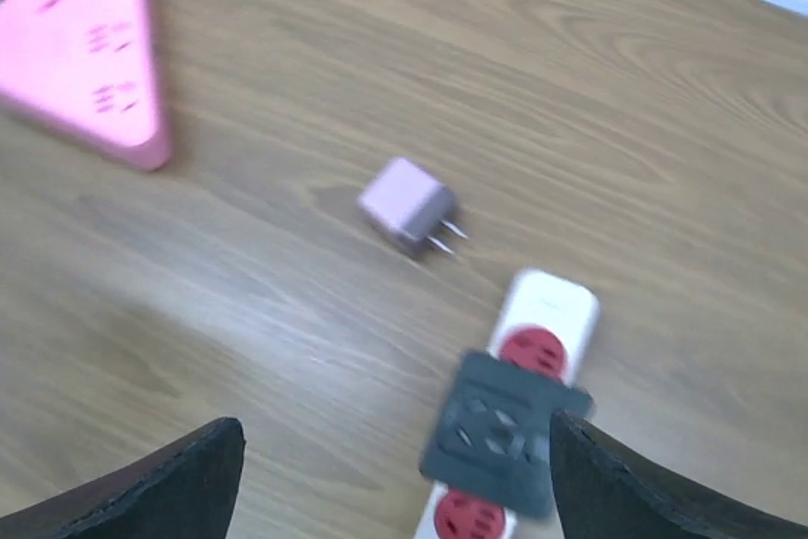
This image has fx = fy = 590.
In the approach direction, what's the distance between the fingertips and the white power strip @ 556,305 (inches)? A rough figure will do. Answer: roughly 6 in
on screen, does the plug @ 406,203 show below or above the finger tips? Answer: above
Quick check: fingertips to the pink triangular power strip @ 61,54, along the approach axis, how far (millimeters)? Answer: roughly 290 mm
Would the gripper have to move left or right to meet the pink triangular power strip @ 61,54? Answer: left
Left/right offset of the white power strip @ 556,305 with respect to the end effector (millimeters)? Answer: right 82 mm
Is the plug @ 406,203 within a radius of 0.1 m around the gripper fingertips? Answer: no
